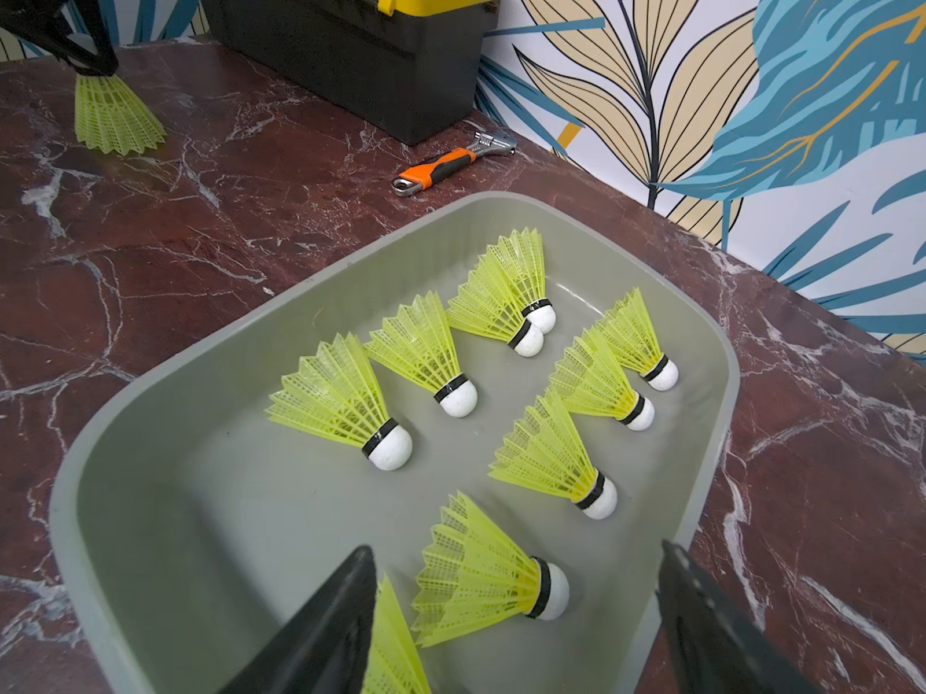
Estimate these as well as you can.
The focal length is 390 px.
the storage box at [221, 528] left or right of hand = Left
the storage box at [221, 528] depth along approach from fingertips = 83 millimeters
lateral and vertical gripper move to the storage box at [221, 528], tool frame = Left: 161 millimeters, down: 91 millimeters
